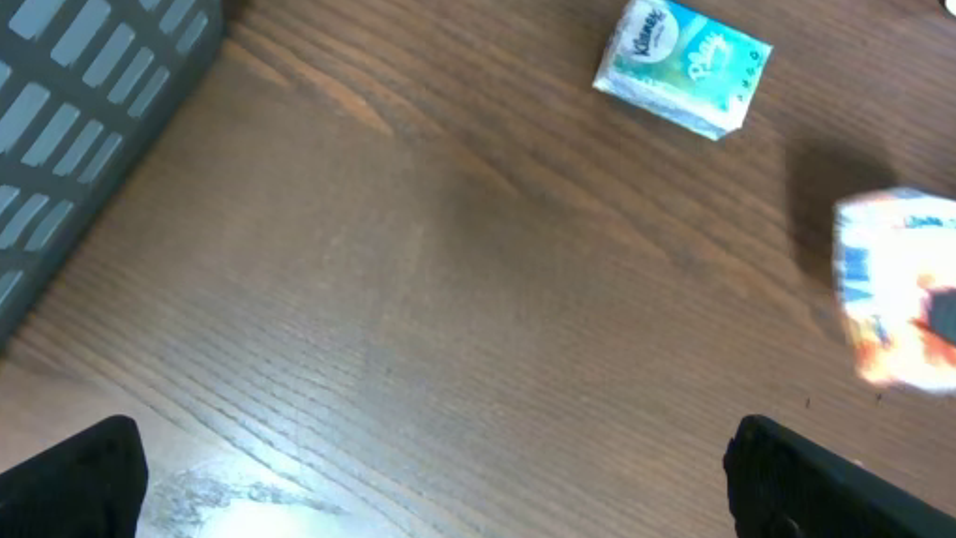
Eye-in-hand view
Is the horizontal gap from the teal pack to the right edge bigger than half the image width?
no
Scanning this image left to right, as in English, would you reach the teal pack after or before the centre?
after
